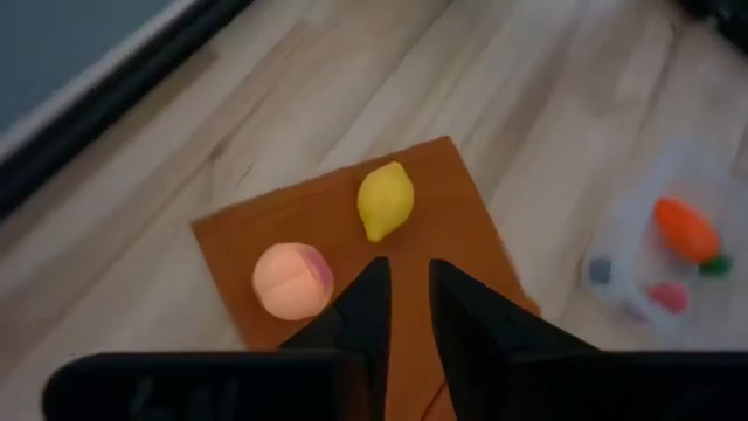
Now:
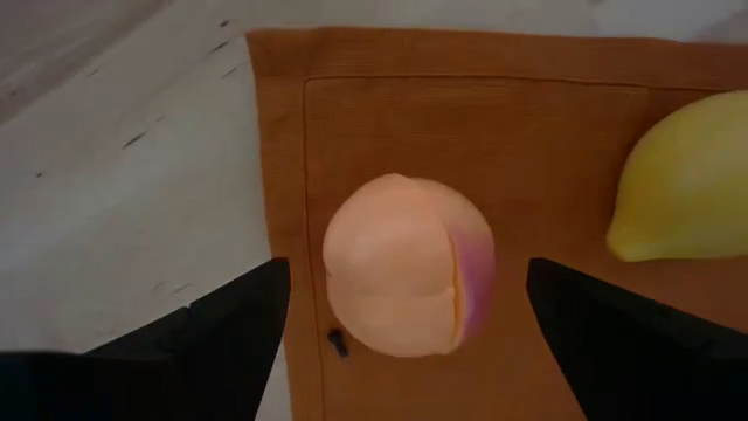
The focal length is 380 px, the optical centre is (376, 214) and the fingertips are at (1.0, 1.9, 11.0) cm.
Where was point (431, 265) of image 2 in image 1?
[296, 268]
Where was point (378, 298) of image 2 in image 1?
[279, 287]
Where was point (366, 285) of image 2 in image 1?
[273, 282]
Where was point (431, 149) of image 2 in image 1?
[282, 236]
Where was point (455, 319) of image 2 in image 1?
[315, 281]
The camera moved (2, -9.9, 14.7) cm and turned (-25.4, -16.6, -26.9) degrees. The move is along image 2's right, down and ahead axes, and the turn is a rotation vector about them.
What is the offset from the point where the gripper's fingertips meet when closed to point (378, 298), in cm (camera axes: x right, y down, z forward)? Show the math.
In image 1: (279, 287)
Lens distortion: small
Without the rotation = (279, 287) rotated by (25.4, 16.6, 26.9) degrees = (405, 94)
Parallax in y = 94 - 298 = -204 px
Pixels from centre = 94 - 214 = -120 px
Depth = (focal length * move down - pixels from centre * move ahead) / parallax = (380 * (-9.9) - (-120) * 14.7) / (-204) = (-3762 - (-1764)) / (-204) = -1998 / (-204) = 9.8 cm
Right of the camera = (x - centre x) * depth / focal length = (378 - 376) * 9.8 / 380 = 0.1 cm
Down from the camera = (y - centre y) * depth / focal length = (298 - 214) * 9.8 / 380 = 2.2 cm
Offset = (right, down, depth) - fingertips = (0.1, 2.2, 9.8) - (1.0, 1.9, 11.0) = (-0.9, 0.3, -1.2) cm
Between the fingers? yes
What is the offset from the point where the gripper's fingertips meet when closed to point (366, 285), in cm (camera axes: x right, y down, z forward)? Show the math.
In image 1: (273, 282)
Lens distortion: small
Without the rotation = (273, 282) rotated by (25.4, 16.6, 26.9) degrees = (402, 87)
Parallax in y = 87 - 285 = -198 px
Pixels from centre = 87 - 214 = -127 px
Depth = (focal length * move down - pixels from centre * move ahead) / parallax = (380 * (-9.9) - (-127) * 14.7) / (-198) = (-3762 - (-1866.9)) / (-198) = -1895.1 / (-198) = 9.6 cm
Right of the camera = (x - centre x) * depth / focal length = (366 - 376) * 9.6 / 380 = -0.3 cm
Down from the camera = (y - centre y) * depth / focal length = (285 - 214) * 9.6 / 380 = 1.8 cm
Offset = (right, down, depth) - fingertips = (-0.3, 1.8, 9.6) - (1.0, 1.9, 11.0) = (-1.3, -0.1, -1.4) cm
Between the fingers? yes
